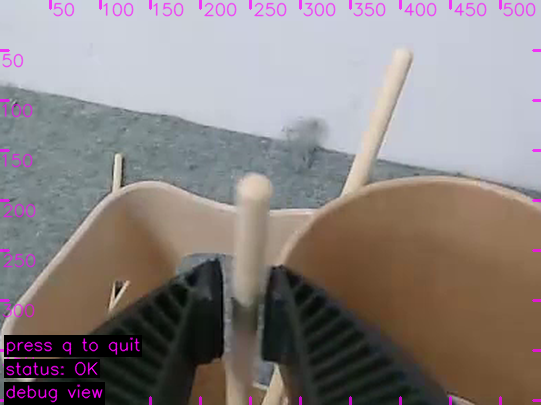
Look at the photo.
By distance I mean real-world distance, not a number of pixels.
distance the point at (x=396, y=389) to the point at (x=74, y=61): 19 inches.
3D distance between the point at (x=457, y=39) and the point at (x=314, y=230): 11 inches.
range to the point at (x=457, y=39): 15 inches.
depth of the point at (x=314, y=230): 6 inches.
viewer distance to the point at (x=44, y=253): 15 inches.
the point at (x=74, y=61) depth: 20 inches.
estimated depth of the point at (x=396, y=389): 4 inches.
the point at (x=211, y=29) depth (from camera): 17 inches.
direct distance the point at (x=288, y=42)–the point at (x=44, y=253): 8 inches.
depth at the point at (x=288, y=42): 17 inches.
